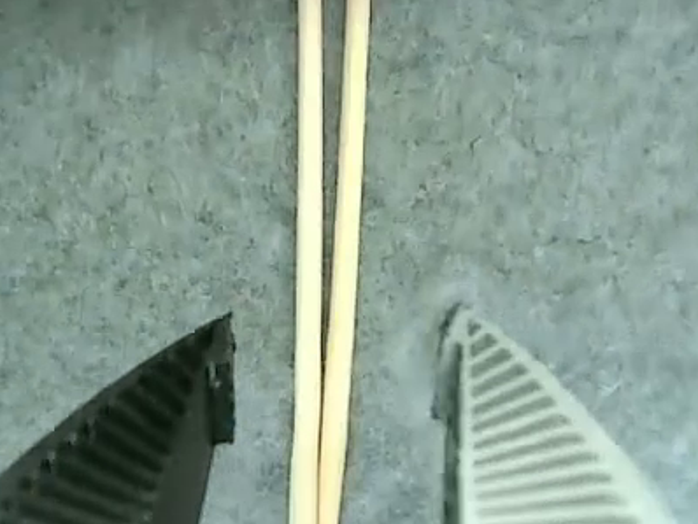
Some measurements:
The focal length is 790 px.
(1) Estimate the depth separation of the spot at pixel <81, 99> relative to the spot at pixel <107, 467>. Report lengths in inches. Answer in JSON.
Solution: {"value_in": 3.1}
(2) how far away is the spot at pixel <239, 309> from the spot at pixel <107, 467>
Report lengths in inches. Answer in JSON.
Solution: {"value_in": 3.0}
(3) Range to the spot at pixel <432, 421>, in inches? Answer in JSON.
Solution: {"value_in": 6.7}
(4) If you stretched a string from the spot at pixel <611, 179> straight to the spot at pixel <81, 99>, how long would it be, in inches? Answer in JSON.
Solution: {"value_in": 4.8}
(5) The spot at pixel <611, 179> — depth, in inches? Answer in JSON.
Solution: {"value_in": 7.2}
